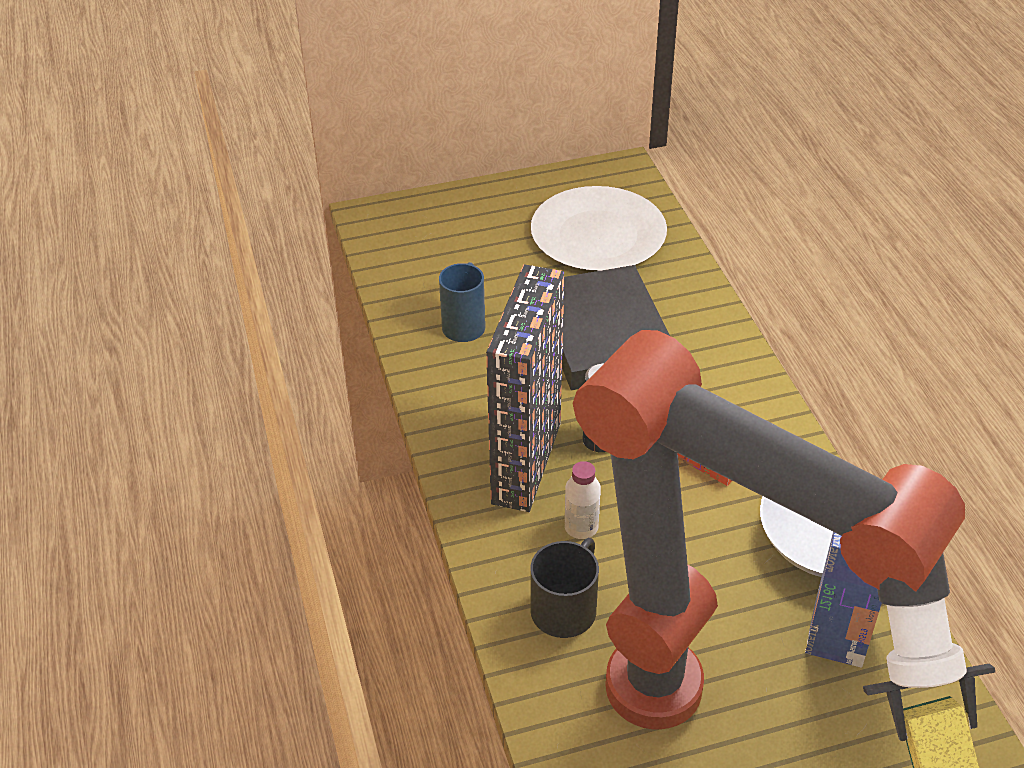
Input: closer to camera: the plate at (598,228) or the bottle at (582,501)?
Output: The bottle
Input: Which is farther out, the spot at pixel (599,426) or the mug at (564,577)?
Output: The mug at (564,577)
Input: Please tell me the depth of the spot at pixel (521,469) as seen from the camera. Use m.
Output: 1.80 metres
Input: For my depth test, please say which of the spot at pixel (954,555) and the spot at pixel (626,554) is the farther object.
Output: The spot at pixel (954,555)
